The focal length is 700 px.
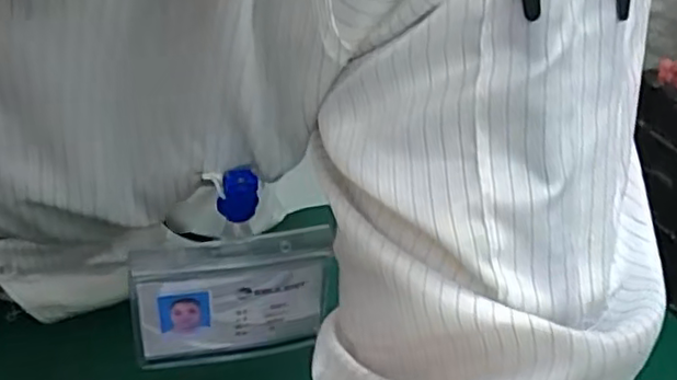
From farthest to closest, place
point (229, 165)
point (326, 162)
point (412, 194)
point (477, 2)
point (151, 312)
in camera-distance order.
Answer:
1. point (151, 312)
2. point (229, 165)
3. point (326, 162)
4. point (412, 194)
5. point (477, 2)

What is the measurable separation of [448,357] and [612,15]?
121 millimetres

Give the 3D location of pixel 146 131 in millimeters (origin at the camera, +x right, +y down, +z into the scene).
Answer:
(-76, -23, 278)

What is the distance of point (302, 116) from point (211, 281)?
0.116 metres

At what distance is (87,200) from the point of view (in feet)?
1.033

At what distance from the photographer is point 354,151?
232mm

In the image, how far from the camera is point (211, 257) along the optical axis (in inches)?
12.91

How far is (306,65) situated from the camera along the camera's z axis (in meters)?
0.236

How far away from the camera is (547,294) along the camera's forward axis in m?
0.222

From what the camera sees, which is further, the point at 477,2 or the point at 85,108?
the point at 85,108

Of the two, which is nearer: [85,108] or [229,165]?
[85,108]

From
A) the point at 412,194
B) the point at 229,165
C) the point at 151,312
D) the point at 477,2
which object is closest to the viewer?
the point at 477,2

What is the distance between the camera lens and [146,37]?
0.238m

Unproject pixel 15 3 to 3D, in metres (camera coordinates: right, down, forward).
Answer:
(-0.104, -0.060, 0.225)

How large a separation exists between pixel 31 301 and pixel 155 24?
0.373m

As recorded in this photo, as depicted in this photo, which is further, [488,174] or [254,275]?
[254,275]

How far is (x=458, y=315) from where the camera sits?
0.217 meters

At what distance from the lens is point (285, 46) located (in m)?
0.236

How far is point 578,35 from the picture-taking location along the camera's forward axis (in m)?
0.203

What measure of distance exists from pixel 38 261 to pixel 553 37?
0.431m

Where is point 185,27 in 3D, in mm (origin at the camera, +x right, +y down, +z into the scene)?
(-52, -55, 236)

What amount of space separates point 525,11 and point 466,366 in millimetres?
117

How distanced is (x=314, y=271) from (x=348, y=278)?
0.316 feet
